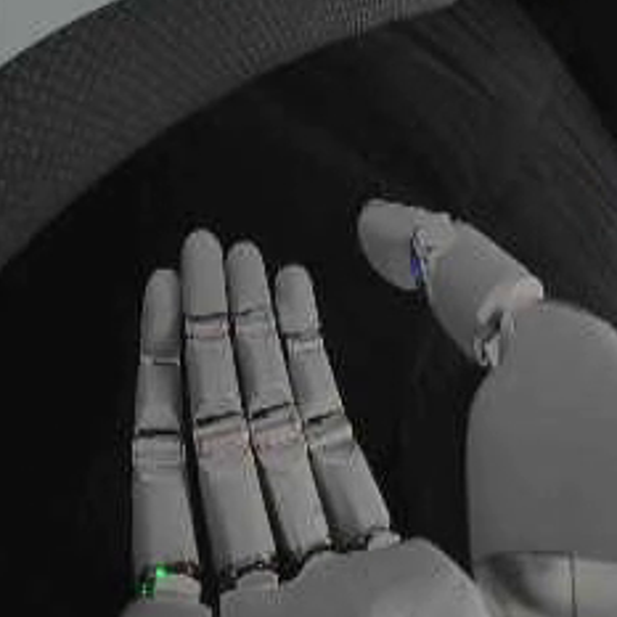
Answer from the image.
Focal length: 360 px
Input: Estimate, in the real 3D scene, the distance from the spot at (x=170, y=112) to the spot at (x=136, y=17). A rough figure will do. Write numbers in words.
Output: nine centimetres
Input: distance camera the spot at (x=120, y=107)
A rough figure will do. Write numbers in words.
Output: twenty-two centimetres
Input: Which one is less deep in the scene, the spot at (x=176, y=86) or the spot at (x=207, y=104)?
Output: the spot at (x=176, y=86)
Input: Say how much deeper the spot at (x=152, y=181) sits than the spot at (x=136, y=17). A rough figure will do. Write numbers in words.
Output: nine centimetres
